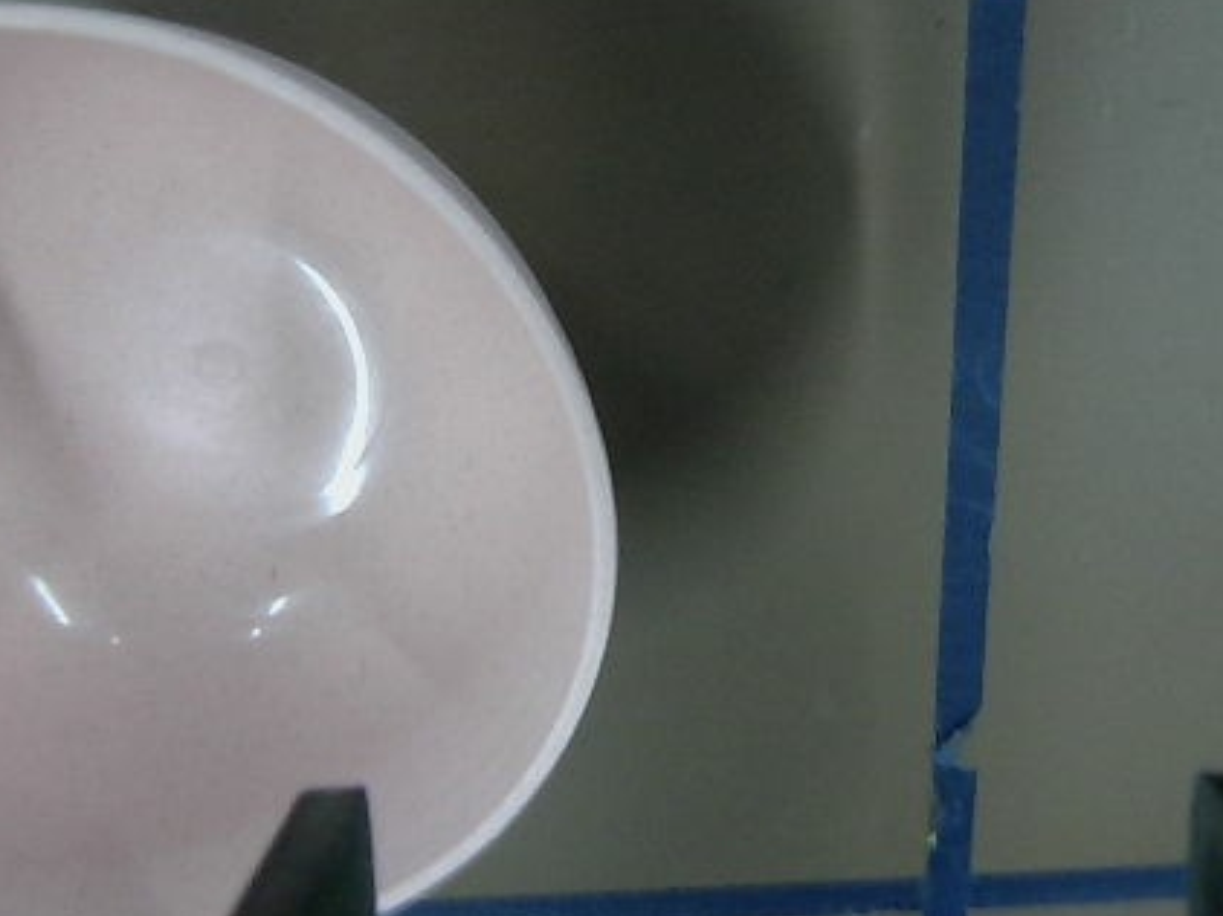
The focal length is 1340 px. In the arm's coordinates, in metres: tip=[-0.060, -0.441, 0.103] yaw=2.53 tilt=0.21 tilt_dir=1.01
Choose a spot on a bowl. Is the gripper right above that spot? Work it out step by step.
Bowl: at (175, 468)
Where the gripper would land: (728, 466)
Error right in the image: about -0.106 m
Error up in the image: about 0.005 m
Image right, in the arm's axes = (cos(yaw), sin(yaw)) = (cos(2.53), sin(2.53)) = (-0.819, 0.574)
Image up, in the arm's axes = (-sin(yaw), cos(yaw)) = (-0.574, -0.819)
Move = error right * image right + error up * image up = -0.106 * (-0.819, 0.574) + 0.005 * (-0.574, -0.819) = (0.084, -0.065) m
New position = tip + move = (-0.060, -0.441) + (0.084, -0.065) = (0.024, -0.506) m
Distance to move = sqrt(0.084^2 + (-0.065)^2) = 0.106 m
Lined up (within 0.02 m)? 0.106 >= 0.02, so no
